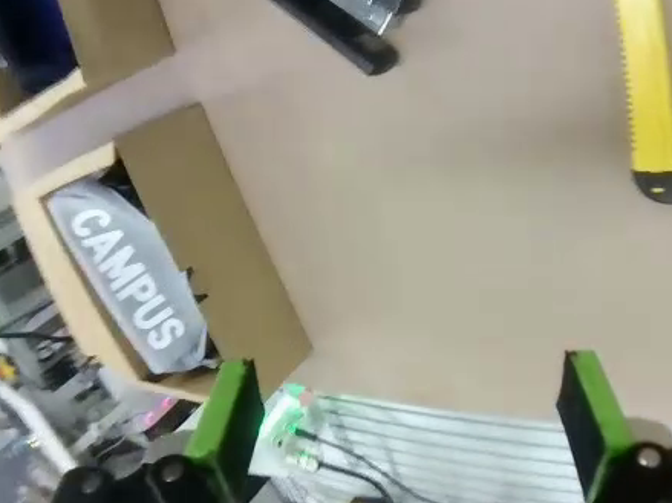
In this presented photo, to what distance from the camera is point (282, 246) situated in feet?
1.444

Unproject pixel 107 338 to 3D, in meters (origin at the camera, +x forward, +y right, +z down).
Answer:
(0.547, -0.242, 0.093)

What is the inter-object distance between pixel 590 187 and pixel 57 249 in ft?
1.589

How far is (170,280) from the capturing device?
49.2 cm

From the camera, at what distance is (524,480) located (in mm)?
645

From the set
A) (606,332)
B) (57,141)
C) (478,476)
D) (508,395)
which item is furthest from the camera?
(478,476)

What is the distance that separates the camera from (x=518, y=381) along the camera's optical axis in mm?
379

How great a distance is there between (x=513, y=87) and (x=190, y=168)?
0.786ft

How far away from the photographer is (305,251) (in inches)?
16.86

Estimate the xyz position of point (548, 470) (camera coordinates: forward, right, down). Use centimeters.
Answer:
(61.2, 25.8, 27.5)

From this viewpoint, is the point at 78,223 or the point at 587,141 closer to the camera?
the point at 587,141

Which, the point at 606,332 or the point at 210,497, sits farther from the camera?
the point at 606,332

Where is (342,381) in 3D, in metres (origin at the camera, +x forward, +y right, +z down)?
(0.491, 0.005, 0.118)

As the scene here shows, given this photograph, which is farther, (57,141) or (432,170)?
(57,141)

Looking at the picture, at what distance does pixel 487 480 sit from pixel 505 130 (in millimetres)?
554

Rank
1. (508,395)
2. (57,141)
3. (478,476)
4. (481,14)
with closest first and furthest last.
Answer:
(481,14)
(508,395)
(57,141)
(478,476)

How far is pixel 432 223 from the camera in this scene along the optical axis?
35.1 centimetres

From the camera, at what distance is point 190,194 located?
40.0 centimetres

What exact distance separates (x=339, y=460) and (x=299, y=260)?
0.513m

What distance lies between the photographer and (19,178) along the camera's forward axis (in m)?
0.675

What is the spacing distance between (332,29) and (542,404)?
0.975 ft

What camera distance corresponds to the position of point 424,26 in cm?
28.6

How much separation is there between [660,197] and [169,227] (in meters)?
0.318
